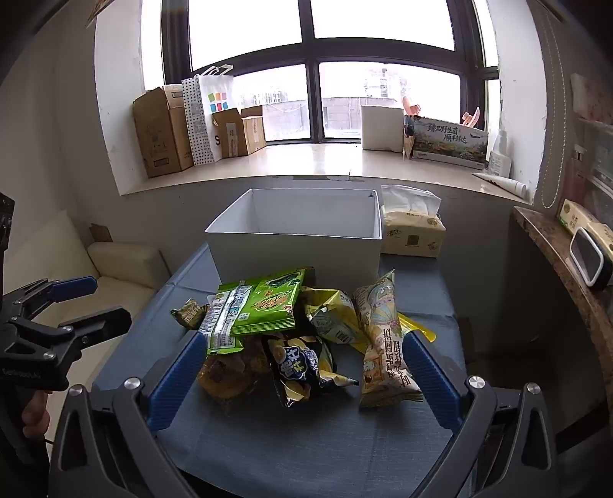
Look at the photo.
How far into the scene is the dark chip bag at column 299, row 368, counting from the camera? It's 24.7cm away.
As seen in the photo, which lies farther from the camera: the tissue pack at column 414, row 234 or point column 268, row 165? It would be point column 268, row 165.
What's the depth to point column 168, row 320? Roughly 37.8cm from the viewpoint.
